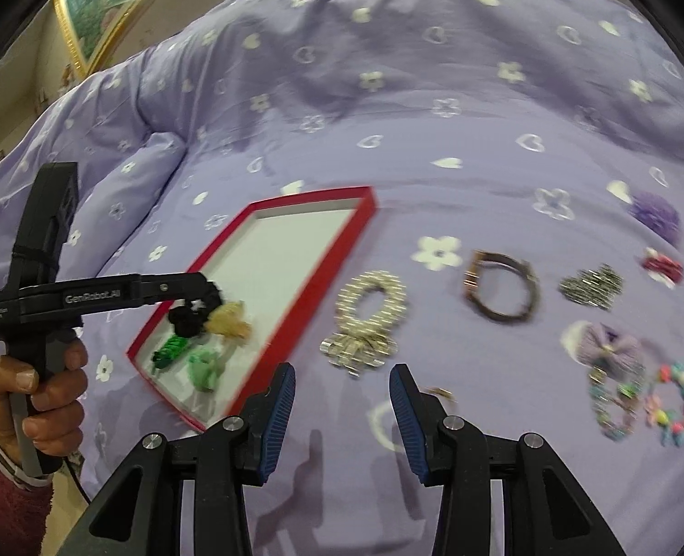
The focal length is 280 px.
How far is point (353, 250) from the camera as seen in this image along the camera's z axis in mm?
280

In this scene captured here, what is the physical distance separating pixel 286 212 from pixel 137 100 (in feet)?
2.686

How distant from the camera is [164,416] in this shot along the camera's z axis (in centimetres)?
18.8

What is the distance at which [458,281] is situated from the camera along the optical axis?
213mm

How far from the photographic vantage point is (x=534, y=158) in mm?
280

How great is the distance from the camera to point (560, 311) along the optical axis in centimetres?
16.4

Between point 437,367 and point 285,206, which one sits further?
point 285,206

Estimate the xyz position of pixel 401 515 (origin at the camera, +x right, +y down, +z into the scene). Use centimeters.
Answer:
(3.2, 12.3, 10.6)

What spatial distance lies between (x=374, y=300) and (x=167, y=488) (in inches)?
7.76

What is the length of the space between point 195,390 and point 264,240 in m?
0.212

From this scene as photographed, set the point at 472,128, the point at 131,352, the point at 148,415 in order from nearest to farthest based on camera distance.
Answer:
the point at 148,415 → the point at 131,352 → the point at 472,128

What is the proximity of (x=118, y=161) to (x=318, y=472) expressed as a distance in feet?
3.446

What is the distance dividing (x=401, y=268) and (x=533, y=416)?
161 millimetres

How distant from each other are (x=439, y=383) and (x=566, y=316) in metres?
0.113

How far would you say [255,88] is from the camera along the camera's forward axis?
0.481 m

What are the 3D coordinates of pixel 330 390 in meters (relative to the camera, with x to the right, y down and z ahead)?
(-0.008, 0.077, 0.183)

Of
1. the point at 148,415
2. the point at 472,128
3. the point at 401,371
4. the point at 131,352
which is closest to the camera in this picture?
the point at 401,371

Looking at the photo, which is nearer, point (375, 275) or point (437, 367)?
point (437, 367)

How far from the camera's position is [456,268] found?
0.223 metres

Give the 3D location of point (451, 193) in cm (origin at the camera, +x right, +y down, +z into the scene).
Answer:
(11.9, -9.4, 28.3)

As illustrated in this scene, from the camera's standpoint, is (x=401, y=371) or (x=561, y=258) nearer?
(x=401, y=371)

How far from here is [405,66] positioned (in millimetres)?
383

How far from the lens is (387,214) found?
30.2 cm
